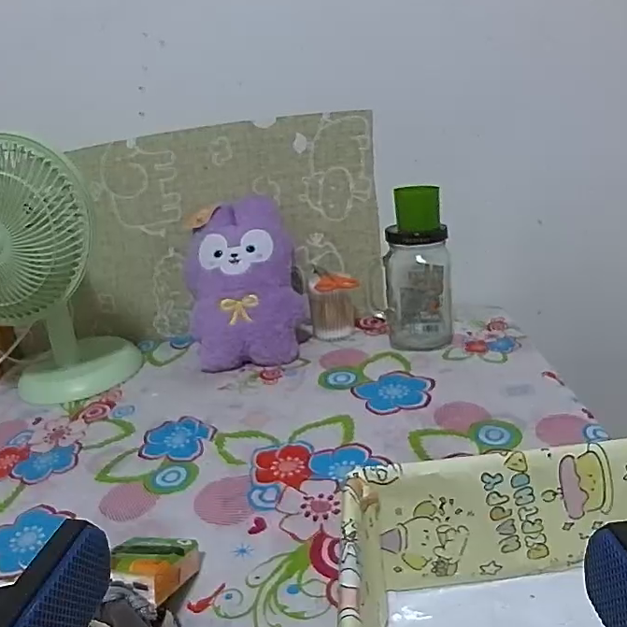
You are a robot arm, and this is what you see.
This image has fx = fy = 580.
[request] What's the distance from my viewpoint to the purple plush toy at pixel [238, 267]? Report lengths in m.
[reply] 0.664 m, roughly.
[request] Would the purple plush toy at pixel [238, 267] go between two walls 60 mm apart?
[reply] no
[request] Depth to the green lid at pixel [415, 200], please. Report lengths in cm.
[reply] Roughly 61.7 cm.
